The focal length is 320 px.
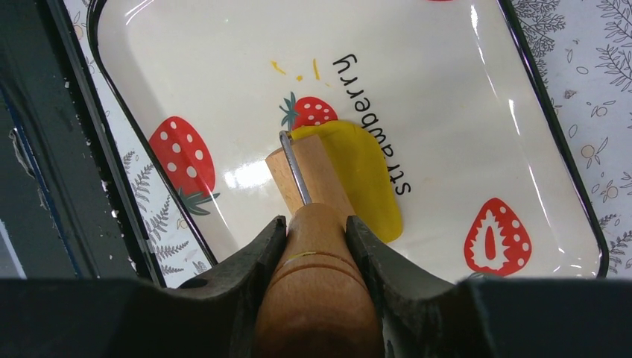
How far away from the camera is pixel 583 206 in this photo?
220mm

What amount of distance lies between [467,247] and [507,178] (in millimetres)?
57

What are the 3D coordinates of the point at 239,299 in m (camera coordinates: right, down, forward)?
(-0.017, 0.025, 0.068)

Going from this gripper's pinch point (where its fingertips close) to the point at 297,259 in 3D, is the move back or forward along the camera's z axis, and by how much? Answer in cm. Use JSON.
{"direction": "back", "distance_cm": 5.4}

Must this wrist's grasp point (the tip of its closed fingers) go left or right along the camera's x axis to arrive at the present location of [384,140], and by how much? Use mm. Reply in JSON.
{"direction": "right", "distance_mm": 48}

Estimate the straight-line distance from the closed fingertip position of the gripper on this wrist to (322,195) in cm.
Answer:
5.2

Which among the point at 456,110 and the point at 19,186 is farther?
the point at 19,186

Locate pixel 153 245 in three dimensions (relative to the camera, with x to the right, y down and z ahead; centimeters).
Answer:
(-14.9, 5.7, 28.8)

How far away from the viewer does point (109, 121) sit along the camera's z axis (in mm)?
268

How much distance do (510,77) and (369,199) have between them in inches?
4.89

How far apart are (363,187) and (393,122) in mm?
51

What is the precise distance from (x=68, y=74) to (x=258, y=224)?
0.659 feet

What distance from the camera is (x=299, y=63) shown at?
0.757 ft

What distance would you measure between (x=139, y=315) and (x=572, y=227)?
0.27m

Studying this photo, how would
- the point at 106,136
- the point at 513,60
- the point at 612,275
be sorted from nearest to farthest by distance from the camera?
the point at 513,60 → the point at 612,275 → the point at 106,136

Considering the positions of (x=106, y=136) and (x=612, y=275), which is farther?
(x=106, y=136)

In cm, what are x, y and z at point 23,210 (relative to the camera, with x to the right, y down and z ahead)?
(-27.6, 2.6, 29.8)

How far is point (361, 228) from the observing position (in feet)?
0.40

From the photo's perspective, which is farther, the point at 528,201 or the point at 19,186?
the point at 19,186

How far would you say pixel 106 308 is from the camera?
0.107ft

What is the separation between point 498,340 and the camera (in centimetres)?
3.2

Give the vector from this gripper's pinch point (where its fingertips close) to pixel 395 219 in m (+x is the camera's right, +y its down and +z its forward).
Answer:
(0.057, 0.009, 0.090)

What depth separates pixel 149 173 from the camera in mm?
273

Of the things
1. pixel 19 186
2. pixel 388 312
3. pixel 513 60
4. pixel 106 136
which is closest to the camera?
pixel 388 312

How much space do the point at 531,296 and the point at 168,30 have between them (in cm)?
28.0

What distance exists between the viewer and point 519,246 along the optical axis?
0.765 feet

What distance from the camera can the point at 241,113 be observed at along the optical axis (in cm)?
24.6
